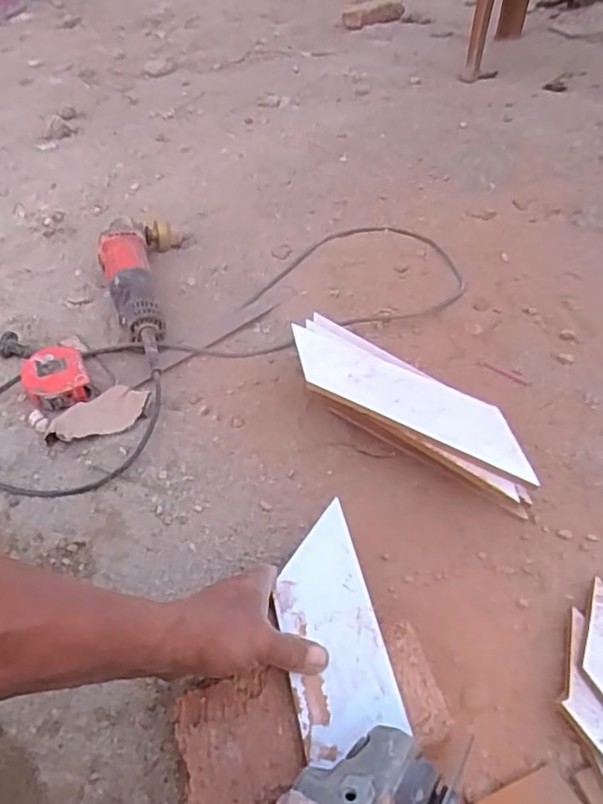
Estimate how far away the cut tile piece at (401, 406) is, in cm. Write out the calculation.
Opposite edges: (297, 349), (524, 453)
Actual size: about 25.4 cm
Size in the image = sqrt((524 - 297)^2 + (453 - 349)^2) = 250 px
Focal length: about 630 px
Distance = focal length * actual size / size in the image = 630 * 25.4 / 250 = 64.0 cm
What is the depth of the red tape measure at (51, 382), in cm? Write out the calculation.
Opposite edges: (23, 389), (85, 366)
Actual size: about 8.0 cm
Size in the image = sqrt((85 - 23)^2 + (389 - 366)^2) = 66 px
Distance = focal length * actual size / size in the image = 630 * 8.0 / 66 = 76.4 cm
